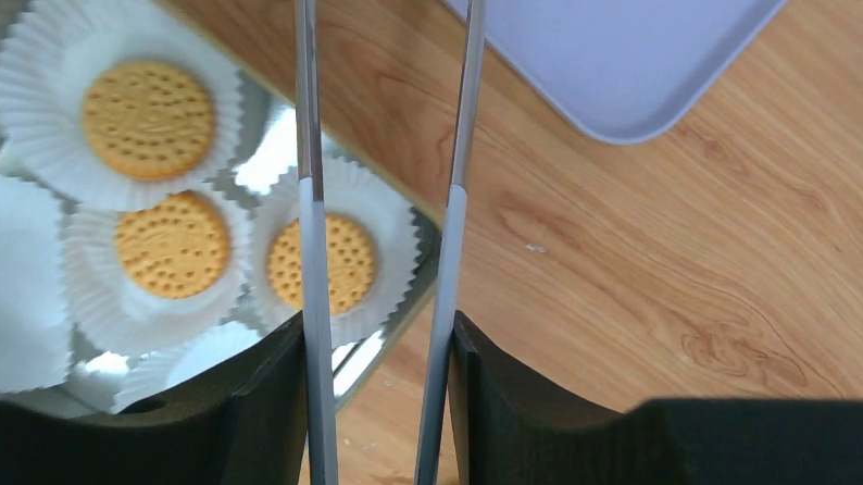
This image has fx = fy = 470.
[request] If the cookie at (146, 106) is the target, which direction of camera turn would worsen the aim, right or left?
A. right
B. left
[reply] A. right
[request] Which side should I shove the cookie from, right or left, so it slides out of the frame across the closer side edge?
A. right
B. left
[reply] A. right
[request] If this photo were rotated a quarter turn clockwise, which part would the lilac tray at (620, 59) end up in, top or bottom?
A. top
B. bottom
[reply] B. bottom
